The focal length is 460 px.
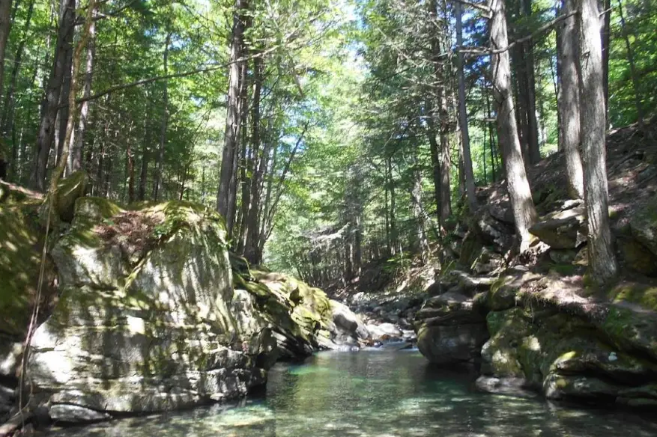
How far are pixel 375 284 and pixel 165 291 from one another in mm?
26675

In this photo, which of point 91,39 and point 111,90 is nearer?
point 111,90

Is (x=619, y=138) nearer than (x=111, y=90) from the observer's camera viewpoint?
No

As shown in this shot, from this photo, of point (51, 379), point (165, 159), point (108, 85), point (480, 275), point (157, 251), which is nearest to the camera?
point (51, 379)

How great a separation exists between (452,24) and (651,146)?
10536mm

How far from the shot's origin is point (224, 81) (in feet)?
67.8

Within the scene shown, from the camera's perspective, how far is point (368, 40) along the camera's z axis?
17.4 metres

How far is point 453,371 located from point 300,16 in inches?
344

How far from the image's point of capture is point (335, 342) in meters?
16.9

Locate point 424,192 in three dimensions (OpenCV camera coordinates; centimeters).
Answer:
(659, -178, 3143)

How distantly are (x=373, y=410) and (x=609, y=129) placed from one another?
13477 millimetres

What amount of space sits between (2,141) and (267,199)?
55.3 ft

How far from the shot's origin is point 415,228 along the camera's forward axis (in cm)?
2590

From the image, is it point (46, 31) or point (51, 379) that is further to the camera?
point (46, 31)

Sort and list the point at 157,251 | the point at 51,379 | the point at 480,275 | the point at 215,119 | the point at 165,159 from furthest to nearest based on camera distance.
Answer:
the point at 215,119, the point at 165,159, the point at 480,275, the point at 157,251, the point at 51,379

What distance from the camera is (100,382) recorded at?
21.5 ft

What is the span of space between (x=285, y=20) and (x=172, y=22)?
24.5 feet

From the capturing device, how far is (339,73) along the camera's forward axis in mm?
17270

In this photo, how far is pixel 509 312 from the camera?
9466 millimetres

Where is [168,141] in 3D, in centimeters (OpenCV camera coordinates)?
(-664, -321, 1902)

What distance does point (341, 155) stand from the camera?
97.5ft

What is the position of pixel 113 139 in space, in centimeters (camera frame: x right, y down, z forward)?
(-815, -300, 1740)

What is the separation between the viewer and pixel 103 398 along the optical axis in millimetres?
6460
